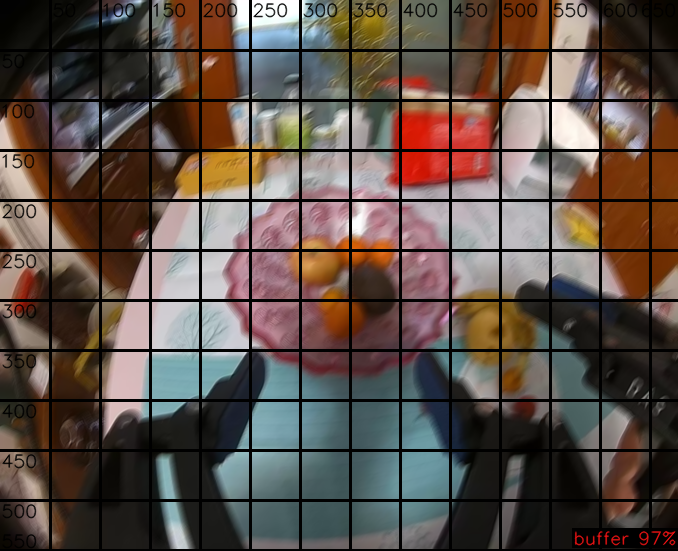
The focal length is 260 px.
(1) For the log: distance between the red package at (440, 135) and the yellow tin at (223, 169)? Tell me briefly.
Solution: It's about 43.5 cm.
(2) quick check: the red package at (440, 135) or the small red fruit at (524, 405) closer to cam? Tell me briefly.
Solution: The small red fruit is closest.
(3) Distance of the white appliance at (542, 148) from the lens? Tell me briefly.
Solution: Roughly 39.1 cm from the viewpoint.
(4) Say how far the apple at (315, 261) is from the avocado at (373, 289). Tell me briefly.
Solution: My estimate is 7.7 cm.
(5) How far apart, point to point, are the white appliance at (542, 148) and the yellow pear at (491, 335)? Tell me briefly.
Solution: Straight line: 48.2 cm.
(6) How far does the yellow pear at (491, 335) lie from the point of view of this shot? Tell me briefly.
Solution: The yellow pear at (491, 335) sits about 27.4 cm away.
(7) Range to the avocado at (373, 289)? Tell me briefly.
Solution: The depth is 29.4 cm.
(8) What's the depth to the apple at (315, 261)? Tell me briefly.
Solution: It's roughly 30.9 cm from the lens.
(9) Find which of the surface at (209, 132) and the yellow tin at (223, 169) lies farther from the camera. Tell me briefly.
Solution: Probably the surface at (209, 132).
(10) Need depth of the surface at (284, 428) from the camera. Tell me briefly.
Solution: The surface at (284, 428) sits about 25.5 cm away.
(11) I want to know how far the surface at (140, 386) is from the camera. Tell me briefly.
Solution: 25.8 cm from the camera.
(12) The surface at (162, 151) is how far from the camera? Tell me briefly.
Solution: About 119.6 cm from the camera.
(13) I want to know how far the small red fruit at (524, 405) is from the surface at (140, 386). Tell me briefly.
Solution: About 50.5 cm, straight-line.
